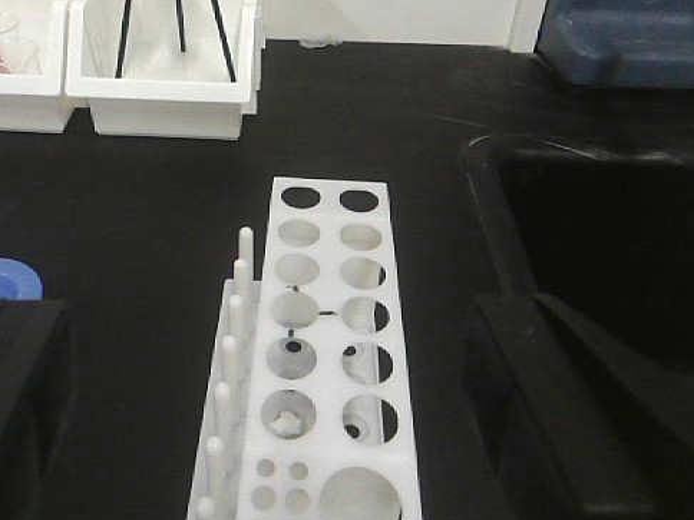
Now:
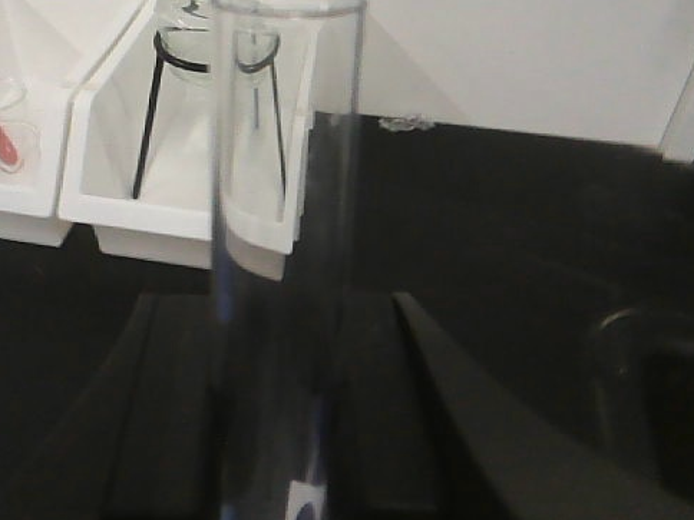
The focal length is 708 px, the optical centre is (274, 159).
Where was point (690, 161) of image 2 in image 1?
[530, 52]
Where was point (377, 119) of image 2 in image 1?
[297, 41]
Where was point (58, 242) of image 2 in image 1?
[60, 129]
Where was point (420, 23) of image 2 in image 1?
out of view
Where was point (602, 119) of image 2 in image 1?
[465, 27]
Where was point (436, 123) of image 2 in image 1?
[343, 41]
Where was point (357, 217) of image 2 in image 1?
[289, 101]
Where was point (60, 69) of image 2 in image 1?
[36, 15]
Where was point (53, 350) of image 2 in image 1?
[72, 191]
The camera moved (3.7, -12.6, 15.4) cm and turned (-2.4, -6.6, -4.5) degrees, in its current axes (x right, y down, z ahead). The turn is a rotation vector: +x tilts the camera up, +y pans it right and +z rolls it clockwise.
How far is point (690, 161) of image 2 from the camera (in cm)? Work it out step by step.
In image 1: (530, 52)
Lens distortion: small
Corrected for the turn = (530, 52) rotated by (2.4, 6.6, 4.5) degrees = (638, 40)
Parallax in y = 40 - 161 = -121 px
Pixels from centre = 40 - 159 = -119 px
Depth = (focal length * move down - pixels from centre * move ahead) / parallax = (708 * (-12.6) - (-119) * 15.4) / (-121) = (-8920.8 - (-1832.6)) / (-121) = -7088.2 / (-121) = 58.6 cm
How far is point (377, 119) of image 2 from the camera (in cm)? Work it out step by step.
In image 1: (297, 41)
Lens distortion: small
Corrected for the turn = (297, 41) rotated by (2.4, 6.6, 4.5) degrees = (390, 14)
Parallax in y = 14 - 119 = -105 px
Pixels from centre = 14 - 159 = -145 px
Depth = (focal length * move down - pixels from centre * move ahead) / parallax = (708 * (-12.6) - (-145) * 15.4) / (-105) = (-8920.8 - (-2233)) / (-105) = -6687.8 / (-105) = 63.7 cm
